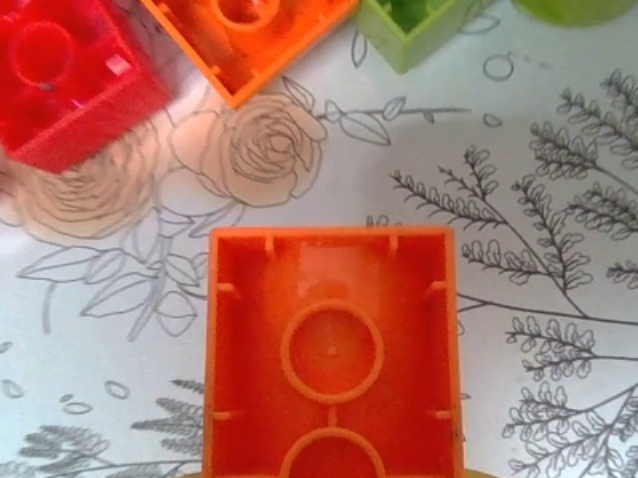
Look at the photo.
| the surface at (250, 104) depth (from camera) (m) | 0.141 |
| farther from lens, the surface at (435, 304) or the surface at (488, 122) | surface at (488, 122) |
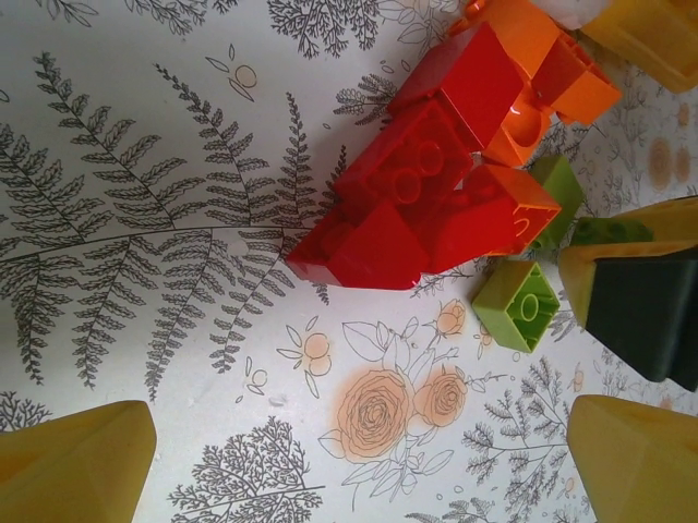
| the surface at (185, 88) depth (from camera) (m) | 0.133 |
| farther from lens, the surface at (23, 315) or the surface at (231, 179) | surface at (231, 179) |
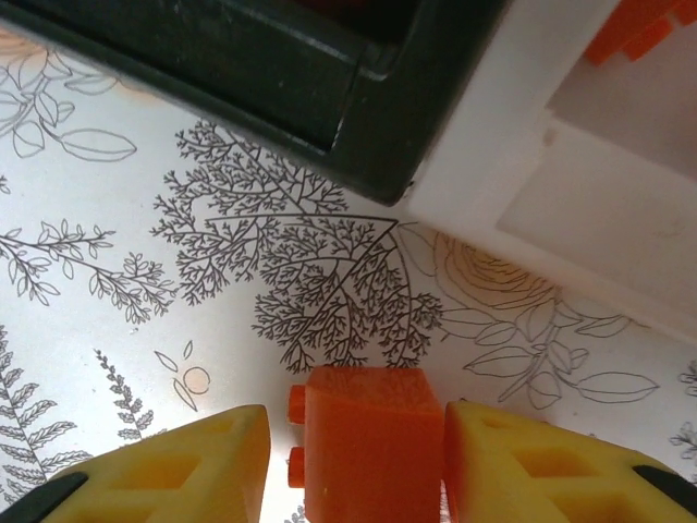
| the surface at (624, 114) depth (from camera) (m) | 0.105 |
| farther from lens, the surface at (124, 461) or the surface at (92, 324) | surface at (92, 324) |
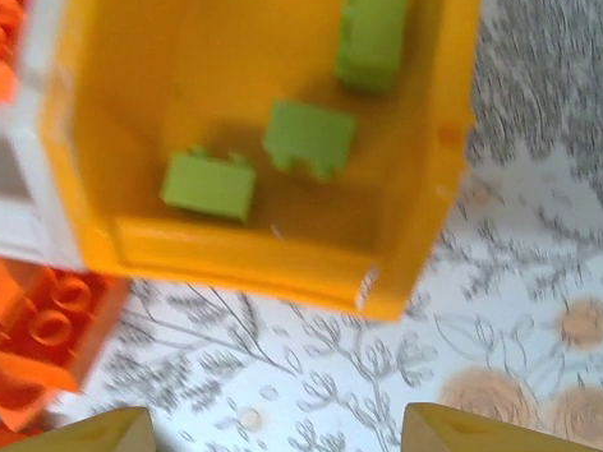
| the surface at (88, 146) depth (from camera) (m) | 0.153 |
| farther from lens, the surface at (134, 78) or the surface at (213, 305) | surface at (213, 305) |
